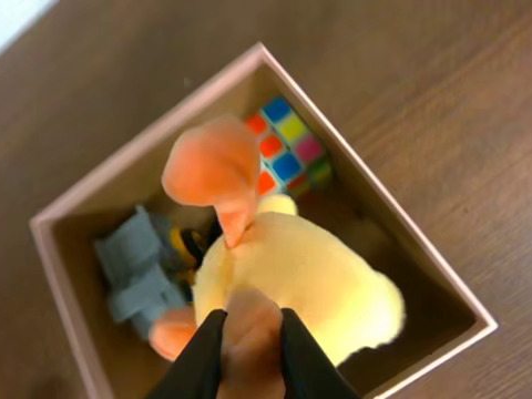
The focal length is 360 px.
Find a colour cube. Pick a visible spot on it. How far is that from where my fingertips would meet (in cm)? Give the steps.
Where the fingertips would meet: pixel (252, 327), depth ~ 9.5 cm
Colour cube: pixel (295, 167), depth ~ 23.3 cm
Forward = object depth - fingertip depth = 23.3 - 9.5 = 13.8 cm
Right of the fingertips ~ 2.6 cm
Down from the fingertips ~ -5.5 cm
Total distance = sqrt(forward**2 + right**2 + down**2) = sqrt(13.8**2 + 2.6**2 + (-5.5)**2) = 15.1 cm
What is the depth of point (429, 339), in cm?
18.0
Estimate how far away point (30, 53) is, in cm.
44.4
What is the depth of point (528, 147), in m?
0.249
